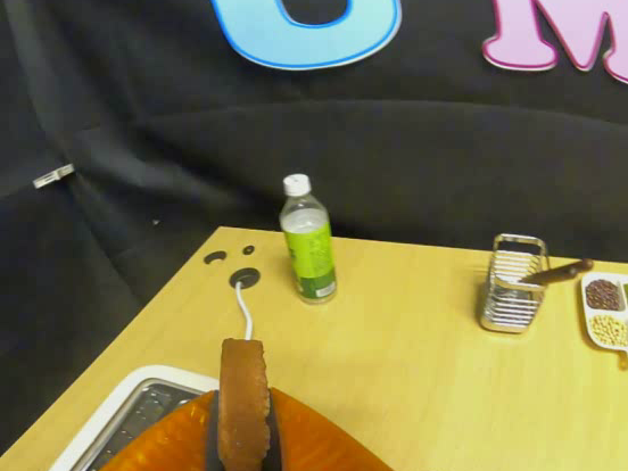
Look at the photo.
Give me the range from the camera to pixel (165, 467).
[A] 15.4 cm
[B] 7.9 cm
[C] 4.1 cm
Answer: B
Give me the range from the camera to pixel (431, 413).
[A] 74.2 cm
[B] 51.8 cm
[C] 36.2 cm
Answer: C
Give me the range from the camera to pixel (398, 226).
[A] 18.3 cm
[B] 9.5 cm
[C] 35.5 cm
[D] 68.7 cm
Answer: D
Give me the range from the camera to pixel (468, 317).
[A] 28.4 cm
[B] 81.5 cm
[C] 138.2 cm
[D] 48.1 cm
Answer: D
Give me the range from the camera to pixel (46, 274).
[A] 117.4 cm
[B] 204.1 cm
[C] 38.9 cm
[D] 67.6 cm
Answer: D
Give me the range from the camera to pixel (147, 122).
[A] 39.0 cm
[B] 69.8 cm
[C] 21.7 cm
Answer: B
